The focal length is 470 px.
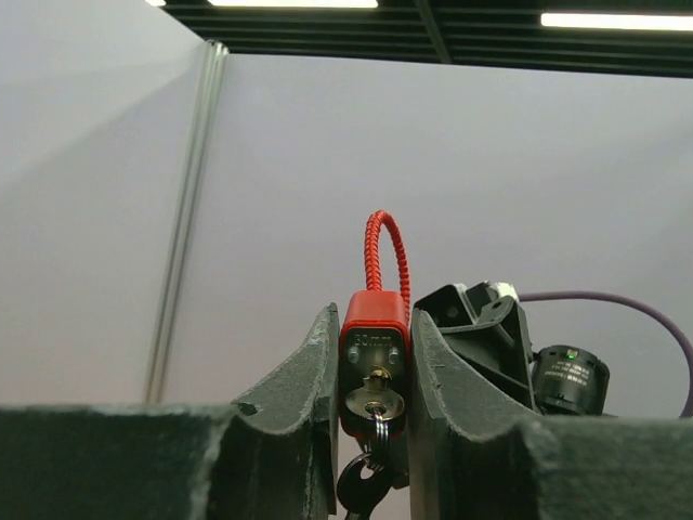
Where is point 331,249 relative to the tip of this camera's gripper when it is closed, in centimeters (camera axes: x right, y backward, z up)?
(-3.7, -75.2, 3.8)

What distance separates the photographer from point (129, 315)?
943mm

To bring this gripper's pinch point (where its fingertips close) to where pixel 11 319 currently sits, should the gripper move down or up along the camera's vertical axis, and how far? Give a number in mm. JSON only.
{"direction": "down", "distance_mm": 70}

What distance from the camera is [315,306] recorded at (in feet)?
2.977

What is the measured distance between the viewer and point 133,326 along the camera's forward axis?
37.58 inches

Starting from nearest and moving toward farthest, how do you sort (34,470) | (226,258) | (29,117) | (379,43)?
(34,470) → (29,117) → (226,258) → (379,43)

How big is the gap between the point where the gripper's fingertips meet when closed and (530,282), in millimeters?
687

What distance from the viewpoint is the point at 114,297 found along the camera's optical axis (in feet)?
2.948

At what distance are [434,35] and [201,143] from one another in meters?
2.298

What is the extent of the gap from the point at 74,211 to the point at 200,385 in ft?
1.364

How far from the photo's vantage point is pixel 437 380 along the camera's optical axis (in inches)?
3.55

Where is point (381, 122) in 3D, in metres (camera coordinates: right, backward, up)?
(0.067, -0.875, 0.256)

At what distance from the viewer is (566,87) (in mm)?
759

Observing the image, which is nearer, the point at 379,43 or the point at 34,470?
the point at 34,470

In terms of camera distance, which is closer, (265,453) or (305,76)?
(265,453)

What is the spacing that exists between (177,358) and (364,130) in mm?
611

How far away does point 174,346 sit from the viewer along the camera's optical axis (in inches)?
40.12

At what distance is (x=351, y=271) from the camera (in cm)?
88.4

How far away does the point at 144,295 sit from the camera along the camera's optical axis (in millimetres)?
969

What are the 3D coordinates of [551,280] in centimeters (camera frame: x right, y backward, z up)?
(34.2, -75.4, -3.3)

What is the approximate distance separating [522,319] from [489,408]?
0.227 metres

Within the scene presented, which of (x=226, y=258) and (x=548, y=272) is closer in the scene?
(x=548, y=272)

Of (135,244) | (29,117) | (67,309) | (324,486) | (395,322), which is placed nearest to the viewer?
(324,486)

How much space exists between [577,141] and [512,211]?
0.155 metres

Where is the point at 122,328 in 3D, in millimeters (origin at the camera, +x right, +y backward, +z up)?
(-429, -933, -133)

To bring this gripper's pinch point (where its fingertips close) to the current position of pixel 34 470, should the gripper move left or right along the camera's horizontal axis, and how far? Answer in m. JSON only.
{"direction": "left", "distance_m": 0.032}

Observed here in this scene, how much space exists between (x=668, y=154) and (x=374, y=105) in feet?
1.664
